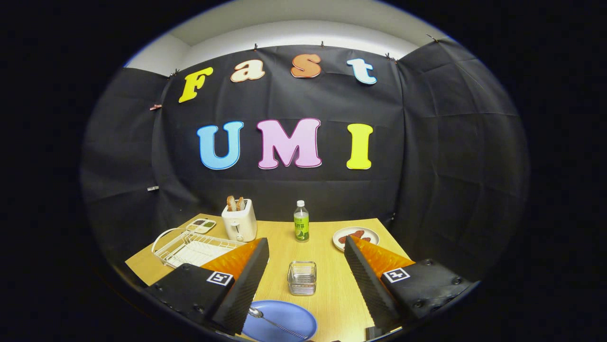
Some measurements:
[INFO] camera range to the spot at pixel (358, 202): 88.9 cm.
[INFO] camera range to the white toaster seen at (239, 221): 55.2 cm.
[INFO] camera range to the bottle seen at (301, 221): 57.5 cm.
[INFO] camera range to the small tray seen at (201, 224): 66.9 cm.
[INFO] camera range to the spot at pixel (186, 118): 74.0 cm.
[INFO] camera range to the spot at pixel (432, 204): 66.2 cm.
